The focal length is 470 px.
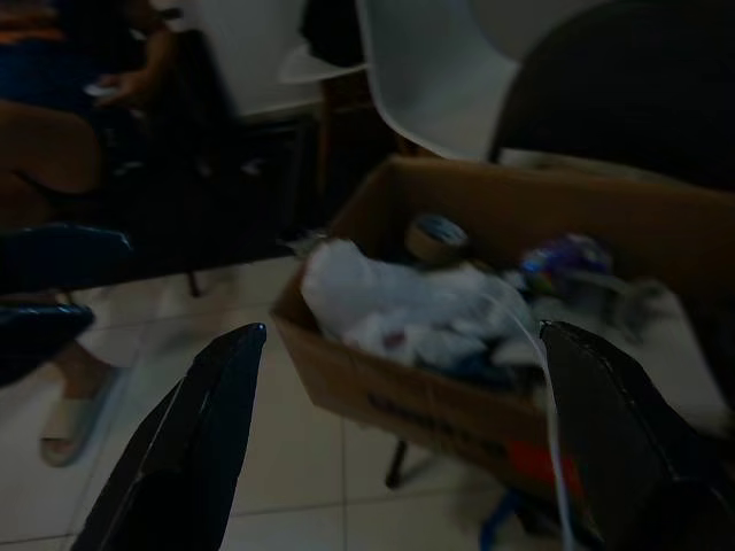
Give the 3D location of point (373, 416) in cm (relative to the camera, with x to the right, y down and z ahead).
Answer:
(0.7, 15.9, 50.1)

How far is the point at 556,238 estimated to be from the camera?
55.4 centimetres

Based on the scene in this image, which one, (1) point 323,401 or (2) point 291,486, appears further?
(2) point 291,486

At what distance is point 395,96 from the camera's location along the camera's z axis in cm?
105.6

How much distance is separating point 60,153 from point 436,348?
2.895ft

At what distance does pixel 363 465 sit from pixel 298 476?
5.08 inches

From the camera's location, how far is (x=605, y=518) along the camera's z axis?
7.8 centimetres

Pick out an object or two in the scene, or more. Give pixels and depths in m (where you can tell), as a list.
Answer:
- seated person [79,105]
- box [436,385]: 0.385 m

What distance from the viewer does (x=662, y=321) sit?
0.46 metres

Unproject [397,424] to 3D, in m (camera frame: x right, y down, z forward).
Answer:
(0.032, 0.162, 0.483)

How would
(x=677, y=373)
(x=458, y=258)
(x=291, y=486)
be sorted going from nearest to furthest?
(x=677, y=373) < (x=458, y=258) < (x=291, y=486)

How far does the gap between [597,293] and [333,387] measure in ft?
0.98

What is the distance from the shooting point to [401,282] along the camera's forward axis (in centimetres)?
44.7

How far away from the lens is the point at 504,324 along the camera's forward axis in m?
0.43

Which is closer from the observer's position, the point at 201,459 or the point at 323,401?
the point at 201,459

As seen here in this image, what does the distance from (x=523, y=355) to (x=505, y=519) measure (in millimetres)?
526

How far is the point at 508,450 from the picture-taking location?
0.41 metres

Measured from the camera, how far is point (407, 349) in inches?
16.46
